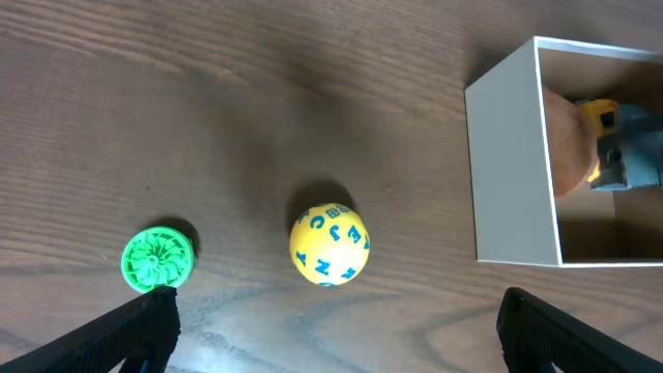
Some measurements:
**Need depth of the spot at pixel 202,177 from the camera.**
30.0 centimetres, roughly.

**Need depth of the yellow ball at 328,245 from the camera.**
25.0 centimetres, roughly.

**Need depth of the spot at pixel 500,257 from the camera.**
30.4 centimetres, roughly.

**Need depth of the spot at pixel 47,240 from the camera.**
26.8 centimetres, roughly.

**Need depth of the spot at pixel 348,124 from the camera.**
33.7 centimetres, roughly.

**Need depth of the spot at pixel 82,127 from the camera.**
28.8 centimetres, roughly.

